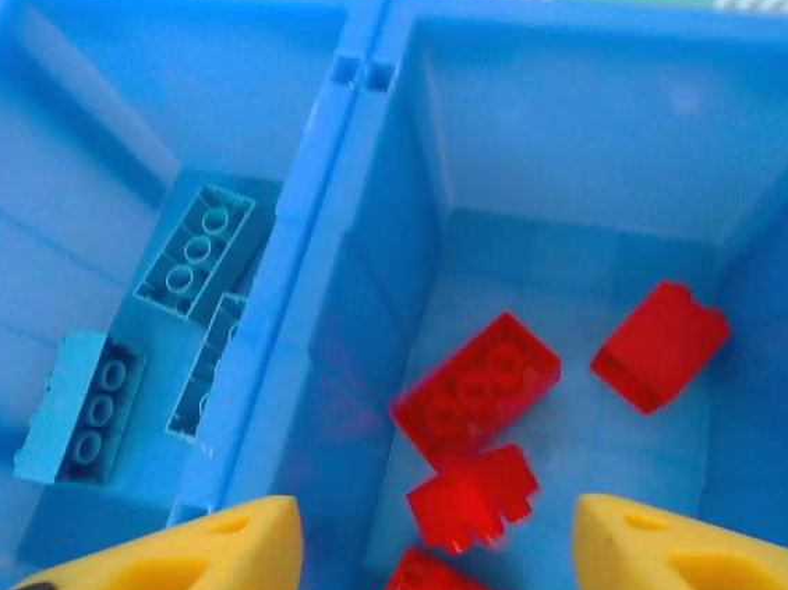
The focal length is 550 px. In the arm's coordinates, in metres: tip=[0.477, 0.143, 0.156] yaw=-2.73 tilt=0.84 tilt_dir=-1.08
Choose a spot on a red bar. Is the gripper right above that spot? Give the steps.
Red bar: at (499, 374)
Spot straight below the gripper: (460, 529)
Gap right in the picture ≈ 0.016 m
Gap up in the picture ≈ 0.056 m
Picture right, in the arm's axes = (cos(yaw), sin(yaw)) = (cos(-2.73), sin(-2.73)) = (-0.916, -0.400)
Picture up, in the arm's axes = (-sin(yaw), cos(yaw)) = (0.400, -0.916)
Move = gap right × picture right + gap up × picture up = 0.016 × (-0.916, -0.400) + 0.056 × (0.400, -0.916) = (0.008, -0.058) m
Target = tip + move = (0.477, 0.143) + (0.008, -0.058) = (0.485, 0.085) m
Distance to move = √(0.008² + (-0.058)²) = 0.059 m
Lined up (within 0.02 m)? 0.059 ≥ 0.02, so no
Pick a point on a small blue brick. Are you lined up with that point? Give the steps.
Small blue brick: at (78, 420)
Spot straight below the gripper: (460, 529)
Gap right in the picture ≈ -0.156 m
Gap up in the picture ≈ 0.042 m
Picture right, in the arm's axes = (cos(yaw), sin(yaw)) = (cos(-2.73), sin(-2.73)) = (-0.916, -0.400)
Picture up, in the arm's axes = (-sin(yaw), cos(yaw)) = (0.400, -0.916)
Move = gap right × picture right + gap up × picture up = -0.156 × (-0.916, -0.400) + 0.042 × (0.400, -0.916) = (0.160, 0.024) m
Target = tip + move = (0.477, 0.143) + (0.160, 0.024) = (0.637, 0.167) m
Distance to move = √(0.160² + 0.024²) = 0.162 m
Lined up (within 0.02 m)? 0.162 ≥ 0.02, so no
